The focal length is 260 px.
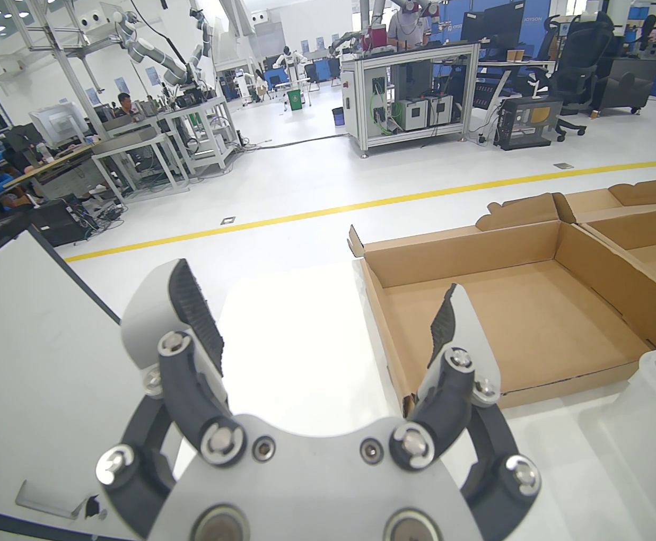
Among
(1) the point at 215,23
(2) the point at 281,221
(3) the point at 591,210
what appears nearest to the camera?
(3) the point at 591,210

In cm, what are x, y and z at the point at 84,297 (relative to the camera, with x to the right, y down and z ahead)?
(-47.1, 5.2, 44.9)

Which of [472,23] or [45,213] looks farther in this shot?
[472,23]

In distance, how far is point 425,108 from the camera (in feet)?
8.928

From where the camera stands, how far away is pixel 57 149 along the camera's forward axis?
264.7cm

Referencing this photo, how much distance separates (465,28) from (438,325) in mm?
3873

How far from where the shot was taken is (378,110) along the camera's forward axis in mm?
2758

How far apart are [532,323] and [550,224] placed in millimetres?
169

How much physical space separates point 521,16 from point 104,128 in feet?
15.643

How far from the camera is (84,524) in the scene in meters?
0.313

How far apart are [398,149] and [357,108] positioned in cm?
63.9

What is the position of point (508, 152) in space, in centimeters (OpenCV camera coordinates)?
(176.9, -115.4, 246.6)

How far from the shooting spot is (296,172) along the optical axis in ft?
9.482

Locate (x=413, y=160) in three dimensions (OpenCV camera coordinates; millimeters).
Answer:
(874, -1121, 2616)

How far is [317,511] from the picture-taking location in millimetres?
47

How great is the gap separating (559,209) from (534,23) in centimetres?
496.4

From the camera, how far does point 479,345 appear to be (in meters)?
0.091

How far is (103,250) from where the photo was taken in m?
2.219

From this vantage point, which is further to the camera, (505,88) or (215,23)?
(215,23)

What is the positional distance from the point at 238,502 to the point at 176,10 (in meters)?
5.712

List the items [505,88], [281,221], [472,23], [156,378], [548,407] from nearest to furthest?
1. [156,378]
2. [548,407]
3. [281,221]
4. [472,23]
5. [505,88]

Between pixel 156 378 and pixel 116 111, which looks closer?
pixel 156 378

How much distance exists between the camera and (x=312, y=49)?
16.402 ft
